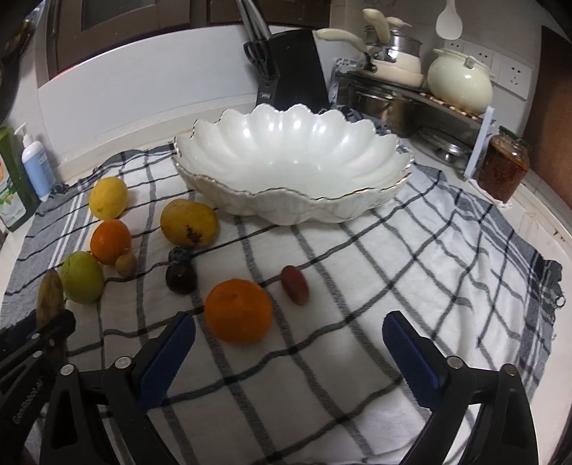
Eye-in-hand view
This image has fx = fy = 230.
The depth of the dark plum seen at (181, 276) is 16.8 cm.
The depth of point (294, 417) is 11.1 cm.
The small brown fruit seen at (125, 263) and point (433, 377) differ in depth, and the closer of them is point (433, 377).
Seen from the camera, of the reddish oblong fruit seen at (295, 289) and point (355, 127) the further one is point (355, 127).
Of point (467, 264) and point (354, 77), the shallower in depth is point (467, 264).
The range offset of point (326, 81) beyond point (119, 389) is 46.3 cm.
